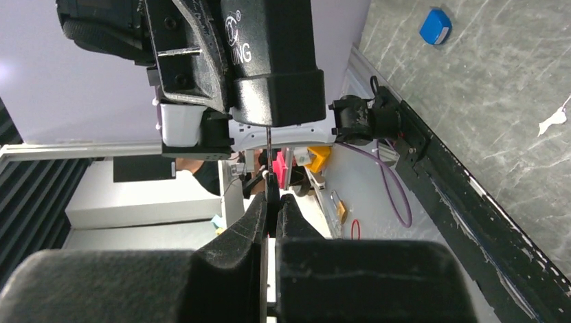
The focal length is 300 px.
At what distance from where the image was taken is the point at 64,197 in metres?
3.321

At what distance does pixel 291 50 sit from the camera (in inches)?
3.68

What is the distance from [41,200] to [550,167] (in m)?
3.786

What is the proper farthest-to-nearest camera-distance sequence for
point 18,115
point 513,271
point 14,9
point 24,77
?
point 18,115, point 24,77, point 14,9, point 513,271

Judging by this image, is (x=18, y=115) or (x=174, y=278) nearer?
(x=174, y=278)

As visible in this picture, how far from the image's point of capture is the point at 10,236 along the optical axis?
100.68 inches

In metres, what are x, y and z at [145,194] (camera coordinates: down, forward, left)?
(0.378, 3.412, 1.596)

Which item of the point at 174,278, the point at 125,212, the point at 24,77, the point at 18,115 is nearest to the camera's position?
the point at 174,278

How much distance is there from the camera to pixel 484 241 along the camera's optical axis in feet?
1.366

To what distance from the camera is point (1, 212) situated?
2.491 m

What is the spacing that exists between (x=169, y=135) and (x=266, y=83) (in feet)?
1.380

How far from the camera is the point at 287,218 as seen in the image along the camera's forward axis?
0.102 m

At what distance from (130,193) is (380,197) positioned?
3.390 meters

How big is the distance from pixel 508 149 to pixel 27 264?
1.526ft

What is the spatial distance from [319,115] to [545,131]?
0.362 meters

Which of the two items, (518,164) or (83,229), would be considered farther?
(83,229)

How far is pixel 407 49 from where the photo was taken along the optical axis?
56.9cm

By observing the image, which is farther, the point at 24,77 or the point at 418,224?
the point at 24,77

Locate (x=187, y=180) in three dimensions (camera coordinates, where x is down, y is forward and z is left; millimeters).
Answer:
(225, 3592, 1177)

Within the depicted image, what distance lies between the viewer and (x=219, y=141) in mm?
542

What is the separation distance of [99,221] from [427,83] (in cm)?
378.4

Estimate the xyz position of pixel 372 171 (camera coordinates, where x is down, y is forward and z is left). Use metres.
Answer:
(0.024, 0.723, -0.211)

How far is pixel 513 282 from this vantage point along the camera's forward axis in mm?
374
